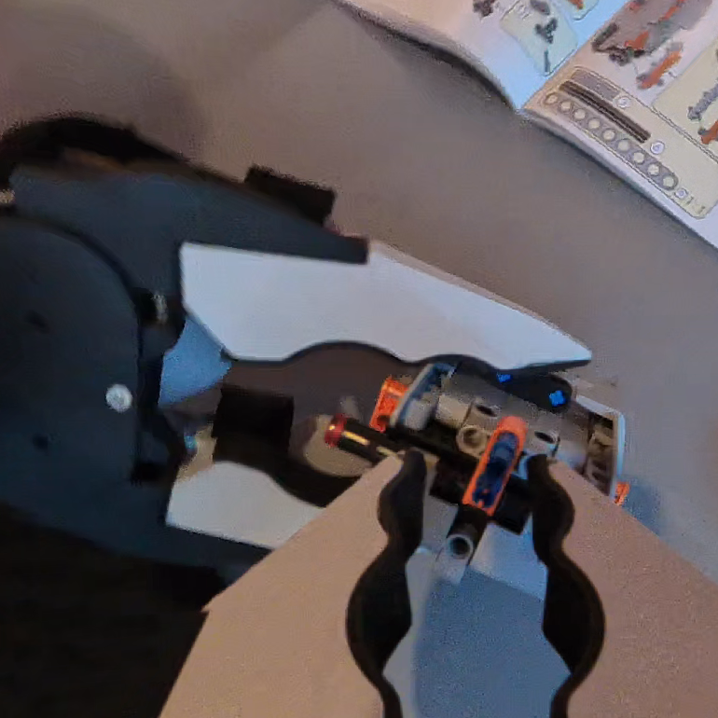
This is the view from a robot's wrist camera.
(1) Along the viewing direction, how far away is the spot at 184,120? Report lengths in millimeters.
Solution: Roughly 418 millimeters from the viewpoint.
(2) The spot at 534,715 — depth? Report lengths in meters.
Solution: It's about 0.24 meters away.
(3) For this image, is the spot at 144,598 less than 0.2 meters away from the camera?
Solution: Nope.
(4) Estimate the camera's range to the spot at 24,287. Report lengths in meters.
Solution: The camera is 0.18 meters from the spot at 24,287.
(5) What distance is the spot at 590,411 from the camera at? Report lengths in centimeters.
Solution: Somewhere near 20 centimeters.
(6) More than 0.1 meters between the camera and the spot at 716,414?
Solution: Yep.
